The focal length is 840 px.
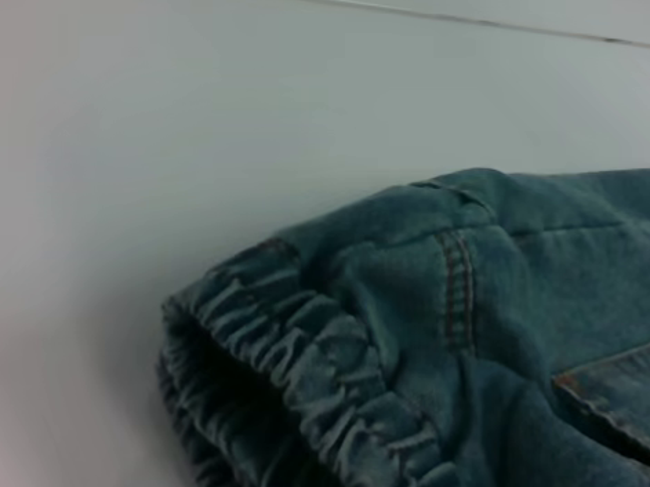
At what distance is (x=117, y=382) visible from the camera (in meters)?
0.224

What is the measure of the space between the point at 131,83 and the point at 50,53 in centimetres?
3.0

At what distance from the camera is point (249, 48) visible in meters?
0.350

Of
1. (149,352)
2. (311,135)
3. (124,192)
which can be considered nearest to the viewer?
(149,352)

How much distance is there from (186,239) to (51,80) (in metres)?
0.078

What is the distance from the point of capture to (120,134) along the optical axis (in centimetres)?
28.4

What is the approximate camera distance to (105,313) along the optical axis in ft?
0.774

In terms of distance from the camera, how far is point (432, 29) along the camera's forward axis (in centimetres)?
43.1

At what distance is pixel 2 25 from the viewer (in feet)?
0.965

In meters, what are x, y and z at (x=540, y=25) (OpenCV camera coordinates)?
(0.124, -0.126, 0.491)

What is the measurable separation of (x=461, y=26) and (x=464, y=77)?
49 millimetres

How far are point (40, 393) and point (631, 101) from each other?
0.377m

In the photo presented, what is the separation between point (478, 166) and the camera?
0.366 meters

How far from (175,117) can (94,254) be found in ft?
0.244

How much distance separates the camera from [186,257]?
261 millimetres

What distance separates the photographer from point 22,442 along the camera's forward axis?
0.204m

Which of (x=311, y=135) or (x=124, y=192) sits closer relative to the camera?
(x=124, y=192)

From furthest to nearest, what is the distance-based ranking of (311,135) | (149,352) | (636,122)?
(636,122) → (311,135) → (149,352)

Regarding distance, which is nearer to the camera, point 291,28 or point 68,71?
point 68,71

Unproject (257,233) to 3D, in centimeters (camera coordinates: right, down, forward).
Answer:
(-2.3, -0.3, 28.1)

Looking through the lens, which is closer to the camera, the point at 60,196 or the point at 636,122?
the point at 60,196

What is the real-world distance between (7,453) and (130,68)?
0.159 metres

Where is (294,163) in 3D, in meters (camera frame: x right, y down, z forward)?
(-0.011, -0.030, 0.314)
